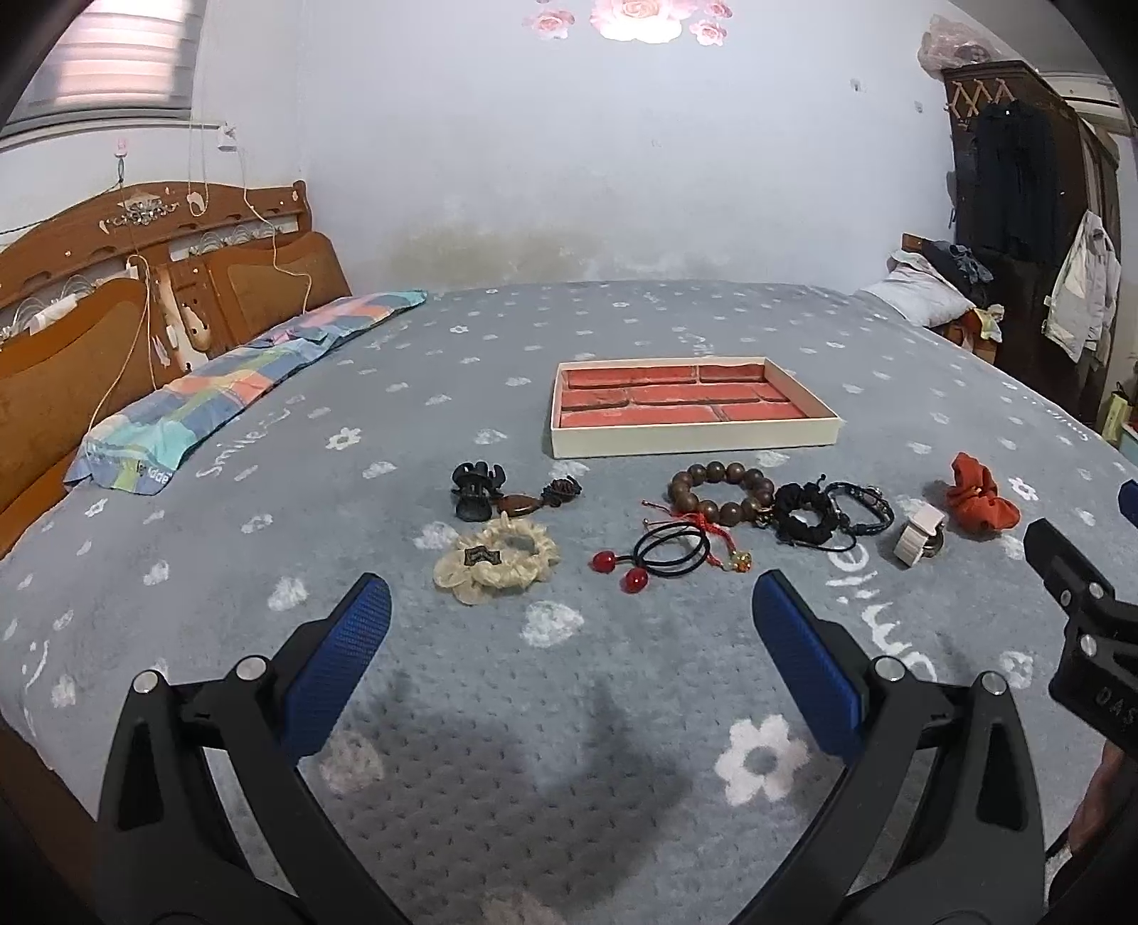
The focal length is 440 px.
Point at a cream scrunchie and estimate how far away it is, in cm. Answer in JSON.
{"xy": [476, 583], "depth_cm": 28.2}
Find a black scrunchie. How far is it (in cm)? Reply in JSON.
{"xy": [808, 496], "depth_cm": 33.4}
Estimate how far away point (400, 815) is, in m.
0.148
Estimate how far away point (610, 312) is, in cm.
112.1
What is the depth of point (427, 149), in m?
1.378
